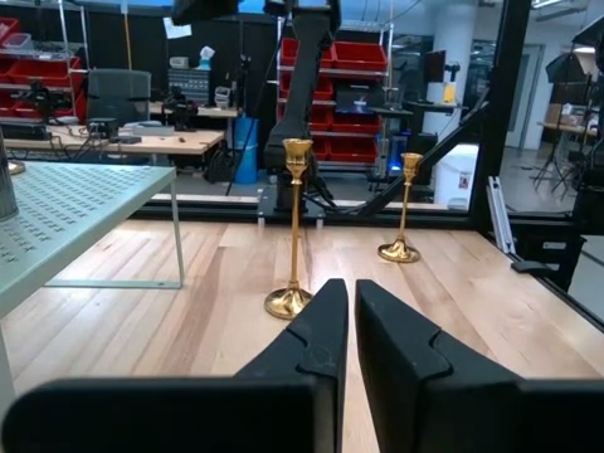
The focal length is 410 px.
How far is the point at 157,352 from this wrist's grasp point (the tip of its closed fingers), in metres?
0.335

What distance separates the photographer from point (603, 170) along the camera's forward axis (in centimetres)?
71.0

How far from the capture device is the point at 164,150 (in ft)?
6.717

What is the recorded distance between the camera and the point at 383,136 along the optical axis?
3.469m

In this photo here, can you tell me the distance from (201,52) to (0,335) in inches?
135.05

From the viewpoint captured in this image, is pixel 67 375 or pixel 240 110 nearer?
pixel 67 375

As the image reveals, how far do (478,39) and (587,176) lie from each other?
350.8cm

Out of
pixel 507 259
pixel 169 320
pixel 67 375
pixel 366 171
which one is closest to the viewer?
pixel 67 375

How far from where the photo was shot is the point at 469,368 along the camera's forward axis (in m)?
0.059

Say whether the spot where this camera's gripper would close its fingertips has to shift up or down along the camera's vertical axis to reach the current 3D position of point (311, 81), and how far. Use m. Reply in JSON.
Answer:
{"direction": "up", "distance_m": 0.281}

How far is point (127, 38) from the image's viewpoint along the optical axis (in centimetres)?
316.2

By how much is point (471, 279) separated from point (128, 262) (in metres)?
0.484

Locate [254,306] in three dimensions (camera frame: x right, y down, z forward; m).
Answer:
(-0.055, 0.094, 0.479)

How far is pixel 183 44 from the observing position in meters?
3.237

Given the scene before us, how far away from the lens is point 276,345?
69mm

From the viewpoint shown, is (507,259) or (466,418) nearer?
(466,418)

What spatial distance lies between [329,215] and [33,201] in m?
0.520

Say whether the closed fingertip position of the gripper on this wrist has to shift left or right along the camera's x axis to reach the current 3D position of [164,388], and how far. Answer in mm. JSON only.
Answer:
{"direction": "left", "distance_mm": 26}

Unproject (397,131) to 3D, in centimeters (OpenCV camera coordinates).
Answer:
(83.1, -82.8, 353.3)

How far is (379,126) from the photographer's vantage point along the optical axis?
11.298ft

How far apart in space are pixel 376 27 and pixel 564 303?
11.144 feet

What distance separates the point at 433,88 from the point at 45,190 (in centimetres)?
354.8

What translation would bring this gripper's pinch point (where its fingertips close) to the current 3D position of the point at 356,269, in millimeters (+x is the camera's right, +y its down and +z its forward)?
(66, 43, 479)

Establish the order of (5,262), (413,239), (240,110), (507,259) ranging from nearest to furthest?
(5,262)
(507,259)
(413,239)
(240,110)

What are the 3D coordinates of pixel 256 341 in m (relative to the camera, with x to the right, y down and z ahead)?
(-0.046, 0.117, 0.413)

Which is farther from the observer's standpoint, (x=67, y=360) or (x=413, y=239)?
(x=413, y=239)

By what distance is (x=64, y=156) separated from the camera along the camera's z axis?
1913mm
